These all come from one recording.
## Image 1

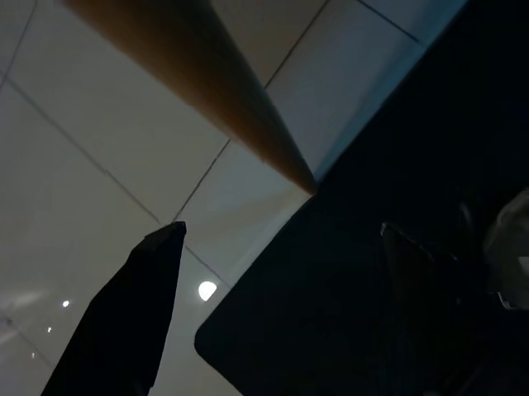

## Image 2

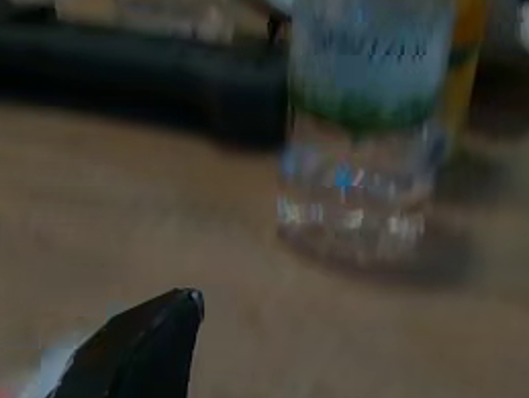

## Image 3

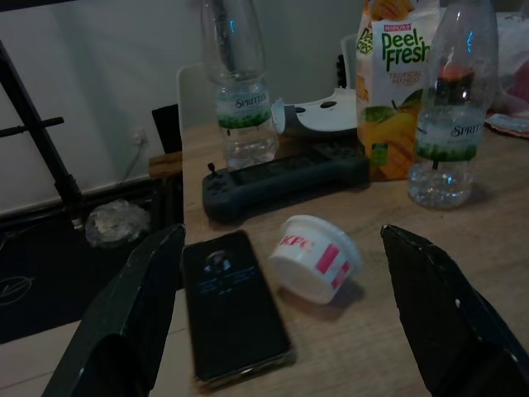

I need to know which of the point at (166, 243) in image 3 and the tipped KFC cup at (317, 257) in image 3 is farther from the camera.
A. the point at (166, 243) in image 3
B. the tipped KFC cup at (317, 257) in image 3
B

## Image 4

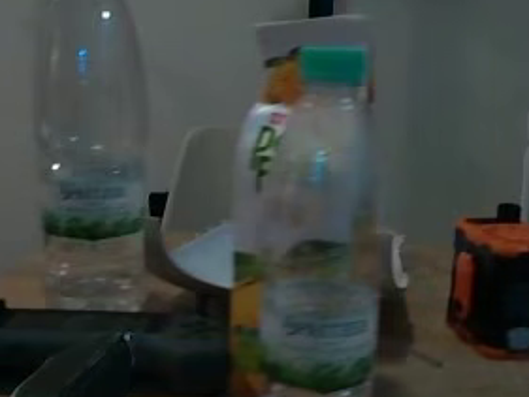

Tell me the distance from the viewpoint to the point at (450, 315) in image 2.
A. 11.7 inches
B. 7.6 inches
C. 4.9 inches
A

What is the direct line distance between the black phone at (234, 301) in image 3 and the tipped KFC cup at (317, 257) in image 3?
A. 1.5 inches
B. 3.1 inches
B

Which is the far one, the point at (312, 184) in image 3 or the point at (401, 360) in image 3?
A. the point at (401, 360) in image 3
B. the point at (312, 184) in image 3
B

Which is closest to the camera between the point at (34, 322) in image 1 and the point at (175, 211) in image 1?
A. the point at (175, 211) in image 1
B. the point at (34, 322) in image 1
A

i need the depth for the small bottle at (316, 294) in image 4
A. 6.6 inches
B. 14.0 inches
B

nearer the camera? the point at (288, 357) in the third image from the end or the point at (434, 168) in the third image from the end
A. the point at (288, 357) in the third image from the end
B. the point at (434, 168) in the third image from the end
A

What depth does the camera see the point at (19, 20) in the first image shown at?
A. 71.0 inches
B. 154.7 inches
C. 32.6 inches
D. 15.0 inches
C

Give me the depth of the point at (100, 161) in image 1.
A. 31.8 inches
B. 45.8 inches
A

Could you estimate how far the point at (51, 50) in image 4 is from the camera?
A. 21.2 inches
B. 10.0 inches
A

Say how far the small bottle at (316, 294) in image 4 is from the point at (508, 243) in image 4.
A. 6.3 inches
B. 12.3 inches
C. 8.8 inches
C

